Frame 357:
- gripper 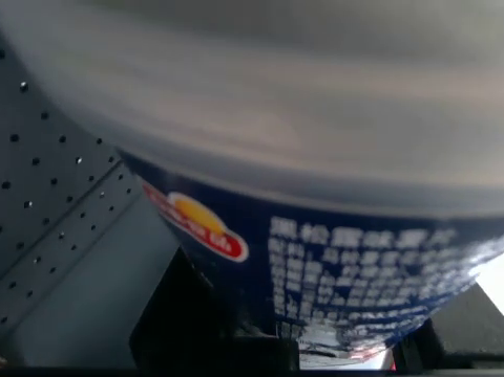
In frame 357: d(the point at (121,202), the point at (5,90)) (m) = 0.152
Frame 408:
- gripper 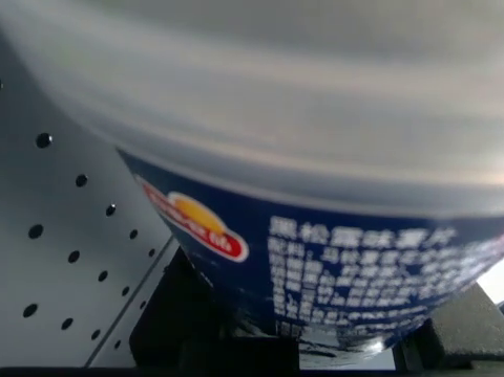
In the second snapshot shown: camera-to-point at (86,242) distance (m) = 0.157
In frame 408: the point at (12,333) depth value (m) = 0.141
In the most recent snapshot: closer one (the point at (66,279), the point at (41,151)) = point at (41,151)
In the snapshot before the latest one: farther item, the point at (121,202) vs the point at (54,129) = point at (121,202)
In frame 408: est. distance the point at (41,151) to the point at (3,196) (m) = 0.019
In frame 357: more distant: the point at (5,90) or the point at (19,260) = point at (19,260)
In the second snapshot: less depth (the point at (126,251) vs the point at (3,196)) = point at (3,196)
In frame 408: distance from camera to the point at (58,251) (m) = 0.146
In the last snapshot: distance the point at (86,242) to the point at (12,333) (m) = 0.043
